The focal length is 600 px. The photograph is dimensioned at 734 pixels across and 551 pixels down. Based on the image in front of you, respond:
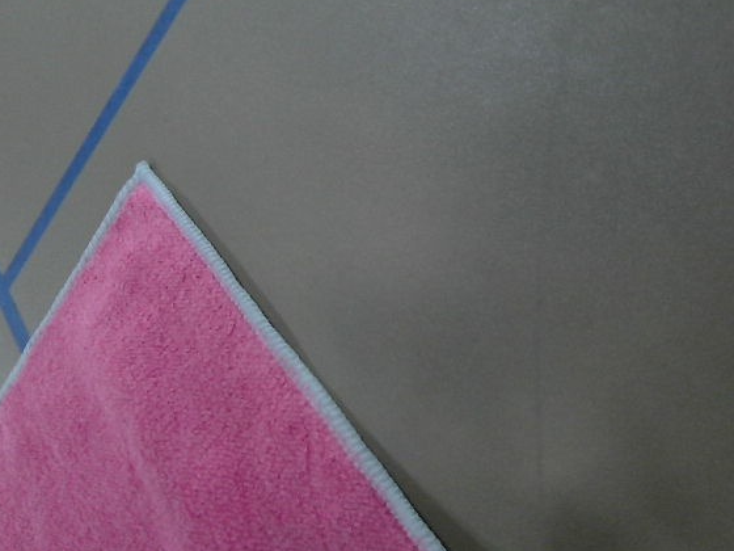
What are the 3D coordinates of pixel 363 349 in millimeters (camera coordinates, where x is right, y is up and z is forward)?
(-1, -24, 194)

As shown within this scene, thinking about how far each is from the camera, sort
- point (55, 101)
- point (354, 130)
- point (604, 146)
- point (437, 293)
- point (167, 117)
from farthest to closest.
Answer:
point (55, 101)
point (167, 117)
point (354, 130)
point (437, 293)
point (604, 146)

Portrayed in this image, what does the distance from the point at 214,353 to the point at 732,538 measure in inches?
6.61

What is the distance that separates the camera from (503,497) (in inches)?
6.51

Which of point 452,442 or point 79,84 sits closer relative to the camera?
point 452,442

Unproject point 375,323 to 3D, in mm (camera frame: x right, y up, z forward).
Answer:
(3, -15, 193)

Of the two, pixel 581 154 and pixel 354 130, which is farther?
pixel 354 130

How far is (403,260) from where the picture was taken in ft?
0.624

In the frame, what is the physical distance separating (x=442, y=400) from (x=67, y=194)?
0.707ft

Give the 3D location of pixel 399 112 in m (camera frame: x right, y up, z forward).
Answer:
(0.011, 0.054, 0.197)

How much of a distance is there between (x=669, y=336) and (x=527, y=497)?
0.056 metres

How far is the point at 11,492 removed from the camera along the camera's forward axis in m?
0.284

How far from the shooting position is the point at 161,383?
23.4cm

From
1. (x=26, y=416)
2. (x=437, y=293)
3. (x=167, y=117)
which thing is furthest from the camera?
(x=26, y=416)

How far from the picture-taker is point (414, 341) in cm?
18.5

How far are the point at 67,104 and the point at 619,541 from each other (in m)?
0.301

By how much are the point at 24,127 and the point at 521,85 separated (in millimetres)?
270

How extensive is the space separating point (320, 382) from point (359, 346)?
19 mm

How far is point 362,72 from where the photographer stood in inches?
8.15

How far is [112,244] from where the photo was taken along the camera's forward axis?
0.874ft

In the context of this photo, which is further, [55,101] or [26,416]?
[55,101]

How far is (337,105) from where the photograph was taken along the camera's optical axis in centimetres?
21.1

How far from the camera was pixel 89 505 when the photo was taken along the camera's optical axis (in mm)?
250
